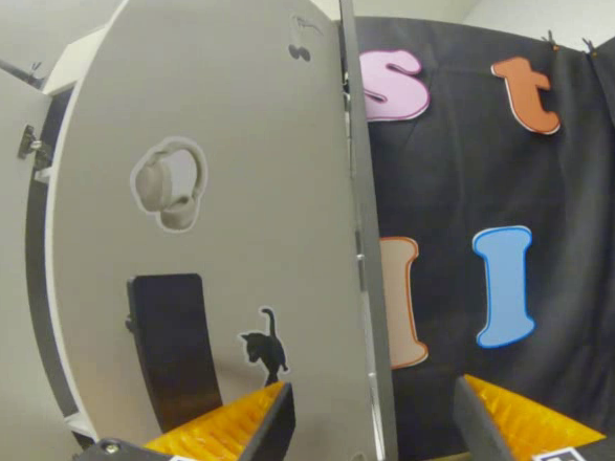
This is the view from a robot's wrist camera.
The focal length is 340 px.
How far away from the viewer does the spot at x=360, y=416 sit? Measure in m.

0.267

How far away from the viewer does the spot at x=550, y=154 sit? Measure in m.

0.683

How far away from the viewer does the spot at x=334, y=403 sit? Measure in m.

0.240

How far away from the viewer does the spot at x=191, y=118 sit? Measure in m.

0.177

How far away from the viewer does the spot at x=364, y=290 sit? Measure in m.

0.303

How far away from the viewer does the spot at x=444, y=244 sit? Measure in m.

0.679

